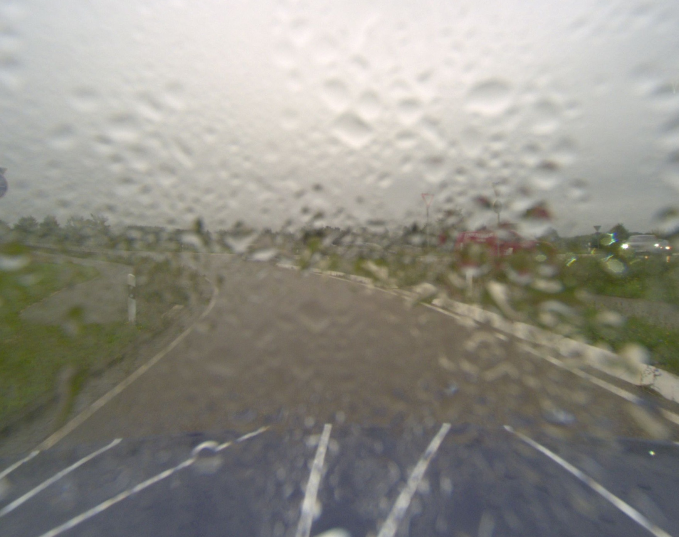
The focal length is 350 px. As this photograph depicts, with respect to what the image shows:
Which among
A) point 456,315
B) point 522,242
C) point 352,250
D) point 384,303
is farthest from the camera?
point 352,250

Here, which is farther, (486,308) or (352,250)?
(352,250)

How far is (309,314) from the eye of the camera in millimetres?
8467

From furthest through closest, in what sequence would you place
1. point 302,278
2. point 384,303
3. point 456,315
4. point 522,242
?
1. point 522,242
2. point 302,278
3. point 384,303
4. point 456,315

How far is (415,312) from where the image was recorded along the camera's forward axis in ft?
26.6

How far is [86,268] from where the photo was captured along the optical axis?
23340mm

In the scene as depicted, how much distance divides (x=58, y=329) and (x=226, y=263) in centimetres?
2079

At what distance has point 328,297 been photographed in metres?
10.9

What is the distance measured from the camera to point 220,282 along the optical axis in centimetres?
1636

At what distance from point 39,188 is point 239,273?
1403cm

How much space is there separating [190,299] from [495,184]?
13.2 meters

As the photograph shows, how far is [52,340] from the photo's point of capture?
6390mm

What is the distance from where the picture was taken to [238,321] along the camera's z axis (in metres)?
7.94

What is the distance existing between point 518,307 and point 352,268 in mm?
11972

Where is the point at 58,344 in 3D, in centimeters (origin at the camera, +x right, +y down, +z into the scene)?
(-500, 134, 617)

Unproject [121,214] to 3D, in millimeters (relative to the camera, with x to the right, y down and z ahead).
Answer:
(-4198, -1043, 6561)

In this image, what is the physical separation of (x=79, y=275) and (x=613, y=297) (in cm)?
2293

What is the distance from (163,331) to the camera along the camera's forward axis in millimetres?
7063

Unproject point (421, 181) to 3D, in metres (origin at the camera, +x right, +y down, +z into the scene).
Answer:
(2.89, -3.11, 12.42)

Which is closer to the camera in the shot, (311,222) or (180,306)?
(180,306)

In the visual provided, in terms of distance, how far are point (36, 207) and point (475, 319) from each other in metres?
9.11

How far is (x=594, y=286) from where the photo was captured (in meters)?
9.05

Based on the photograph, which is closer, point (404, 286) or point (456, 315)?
point (456, 315)
